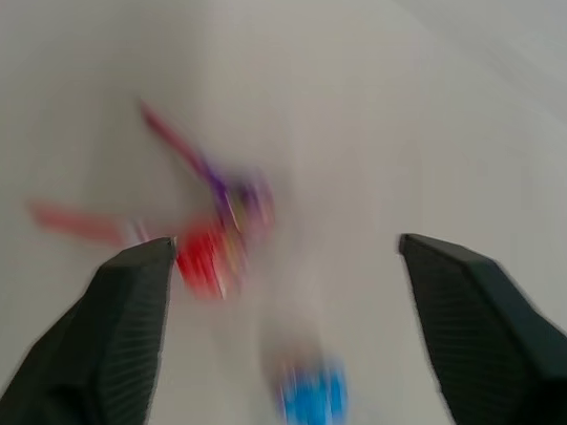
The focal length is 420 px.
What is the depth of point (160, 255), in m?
0.09
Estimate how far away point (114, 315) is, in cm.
6.6
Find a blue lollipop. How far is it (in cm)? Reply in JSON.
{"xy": [312, 403], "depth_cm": 14.6}
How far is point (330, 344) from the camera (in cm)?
15.4
